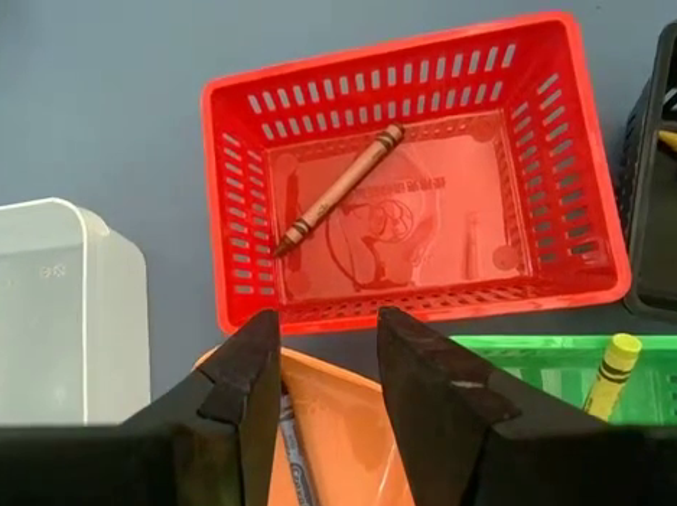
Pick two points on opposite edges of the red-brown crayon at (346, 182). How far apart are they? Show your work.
True span ≈ 9.0 cm
Edge pixels: (275, 256), (400, 126)
Span in the image = sqrt((400 - 275)^2 + (256 - 126)^2) = 180 px
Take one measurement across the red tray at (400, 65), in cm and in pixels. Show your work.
True span ≈ 15.1 cm
Edge pixels: (209, 215), (605, 152)
Span in the image = sqrt((605 - 209)^2 + (215 - 152)^2) = 401 px
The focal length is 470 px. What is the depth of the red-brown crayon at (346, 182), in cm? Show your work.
Depth = focal length * true span / span in the image = 470 * 9.0 / 180 = 23.5 cm
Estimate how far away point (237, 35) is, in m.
0.269
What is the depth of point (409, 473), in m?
0.087
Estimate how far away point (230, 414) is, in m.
0.061
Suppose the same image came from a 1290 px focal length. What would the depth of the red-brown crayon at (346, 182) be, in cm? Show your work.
Depth = focal length * true span / span in the image = 1290 * 9.0 / 180 = 64.5 cm
